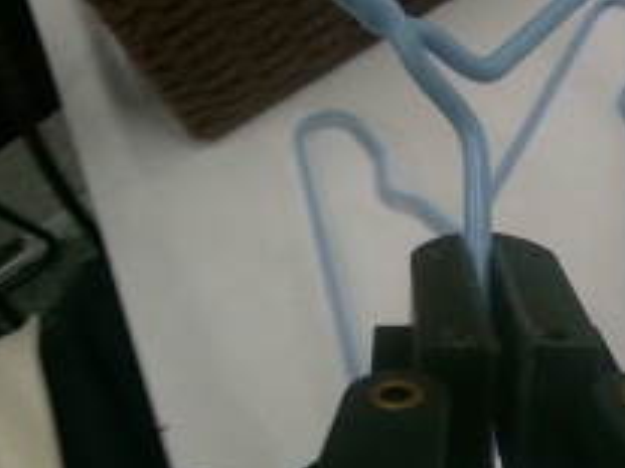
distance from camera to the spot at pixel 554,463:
0.074 m
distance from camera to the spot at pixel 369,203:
0.307 m
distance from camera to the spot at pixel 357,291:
0.284 m
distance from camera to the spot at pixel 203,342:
0.302 m
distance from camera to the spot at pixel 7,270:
1.378 m
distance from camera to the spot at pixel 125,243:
0.357 m
